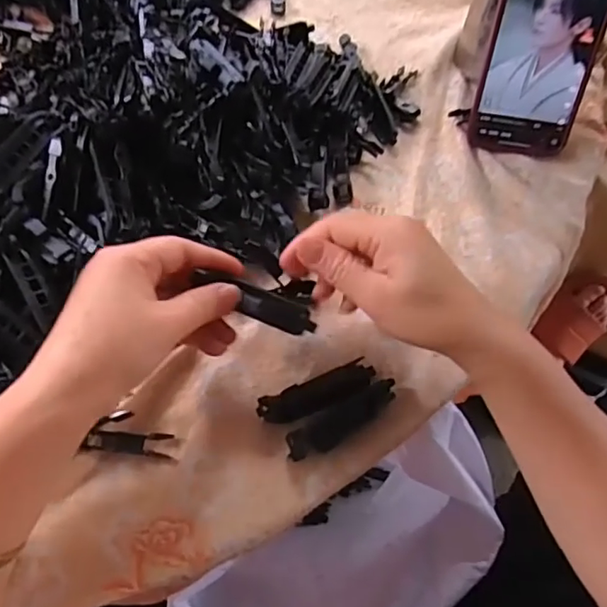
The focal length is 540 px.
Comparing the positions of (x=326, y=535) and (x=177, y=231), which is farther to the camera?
(x=326, y=535)

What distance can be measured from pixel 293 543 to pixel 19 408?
0.791 metres

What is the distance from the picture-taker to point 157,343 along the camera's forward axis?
265 mm

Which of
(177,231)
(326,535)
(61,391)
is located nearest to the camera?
(61,391)

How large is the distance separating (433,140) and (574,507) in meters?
0.284

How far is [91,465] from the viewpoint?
309 mm

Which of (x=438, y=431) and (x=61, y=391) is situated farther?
(x=438, y=431)

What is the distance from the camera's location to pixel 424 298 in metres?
0.274

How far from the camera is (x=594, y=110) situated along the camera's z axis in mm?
450

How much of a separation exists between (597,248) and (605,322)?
0.359ft

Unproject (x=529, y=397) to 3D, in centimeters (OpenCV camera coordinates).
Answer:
(12.0, 5.0, 28.5)

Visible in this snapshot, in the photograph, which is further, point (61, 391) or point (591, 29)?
point (591, 29)

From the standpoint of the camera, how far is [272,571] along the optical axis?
2.775 feet

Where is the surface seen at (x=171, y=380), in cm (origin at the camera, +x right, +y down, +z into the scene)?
(-8.2, 4.8, 33.5)

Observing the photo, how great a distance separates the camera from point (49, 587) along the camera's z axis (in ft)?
0.920

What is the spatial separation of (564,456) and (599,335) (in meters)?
0.534

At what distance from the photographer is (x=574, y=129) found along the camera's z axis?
0.439 m

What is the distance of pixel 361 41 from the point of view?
0.491m

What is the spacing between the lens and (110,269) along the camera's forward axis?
267mm

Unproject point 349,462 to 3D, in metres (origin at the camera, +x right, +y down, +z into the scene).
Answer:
(0.027, 0.094, 0.316)

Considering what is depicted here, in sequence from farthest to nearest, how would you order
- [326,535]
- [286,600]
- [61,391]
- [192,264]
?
1. [326,535]
2. [286,600]
3. [192,264]
4. [61,391]

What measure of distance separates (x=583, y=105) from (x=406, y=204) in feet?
0.618

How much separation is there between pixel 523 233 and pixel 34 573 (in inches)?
14.82
